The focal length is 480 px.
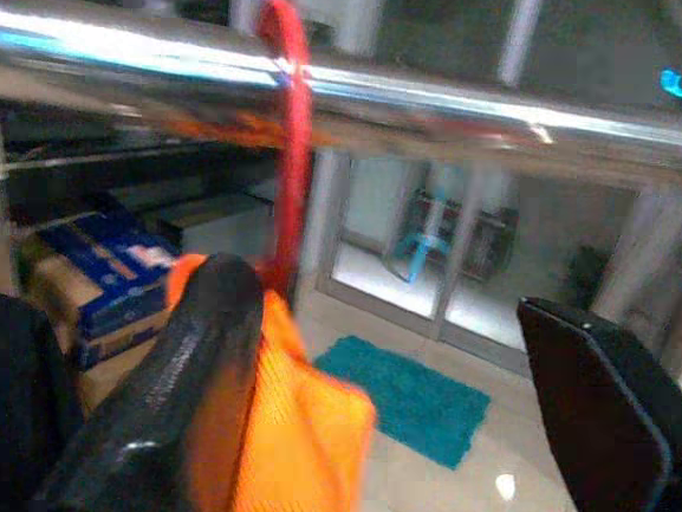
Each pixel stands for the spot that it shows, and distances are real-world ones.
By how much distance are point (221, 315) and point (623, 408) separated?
60mm

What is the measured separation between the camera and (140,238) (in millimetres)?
1014

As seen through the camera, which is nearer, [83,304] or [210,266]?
[210,266]

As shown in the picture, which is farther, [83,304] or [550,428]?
[83,304]

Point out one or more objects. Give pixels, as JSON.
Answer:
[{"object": "red hanger hook", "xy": [288, 148]}]

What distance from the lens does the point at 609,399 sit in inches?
2.76

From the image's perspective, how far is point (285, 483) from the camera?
8.7cm

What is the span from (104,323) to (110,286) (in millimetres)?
68

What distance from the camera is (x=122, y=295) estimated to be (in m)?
0.89

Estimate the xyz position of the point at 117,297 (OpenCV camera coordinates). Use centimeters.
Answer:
(-40.6, 7.6, 88.3)

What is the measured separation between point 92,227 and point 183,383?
106.9 cm

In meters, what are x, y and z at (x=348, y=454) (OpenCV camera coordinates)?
(0.002, 0.041, 0.100)

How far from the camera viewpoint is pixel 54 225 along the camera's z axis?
3.270ft

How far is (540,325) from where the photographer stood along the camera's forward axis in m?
0.09

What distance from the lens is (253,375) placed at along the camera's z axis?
9.0 cm

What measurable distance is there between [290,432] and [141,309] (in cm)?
90.4

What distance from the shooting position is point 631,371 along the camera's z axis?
0.07m
